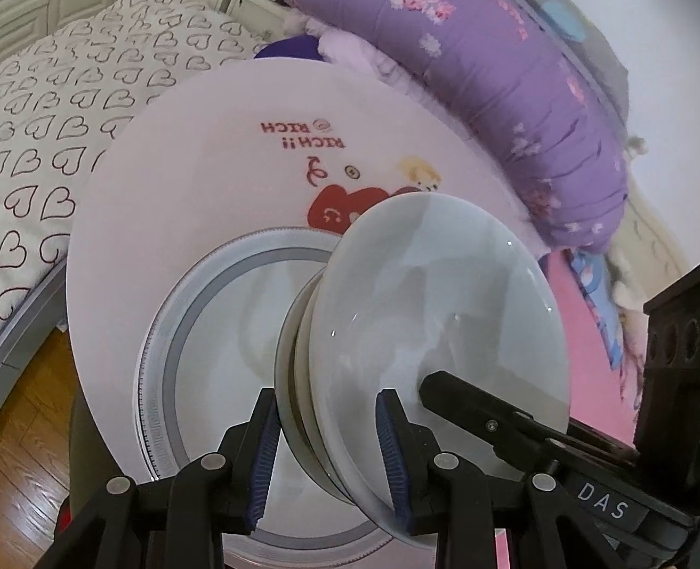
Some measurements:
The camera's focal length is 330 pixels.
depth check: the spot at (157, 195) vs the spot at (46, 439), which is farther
the spot at (46, 439)
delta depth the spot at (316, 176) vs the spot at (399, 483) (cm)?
26.3 cm
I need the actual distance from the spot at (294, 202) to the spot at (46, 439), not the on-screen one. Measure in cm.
101.0 cm
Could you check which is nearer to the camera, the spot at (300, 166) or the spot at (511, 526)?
the spot at (511, 526)
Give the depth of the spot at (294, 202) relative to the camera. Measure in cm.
30.8 cm
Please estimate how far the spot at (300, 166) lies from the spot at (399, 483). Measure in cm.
31.1 cm
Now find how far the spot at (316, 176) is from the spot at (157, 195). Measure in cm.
16.0 cm
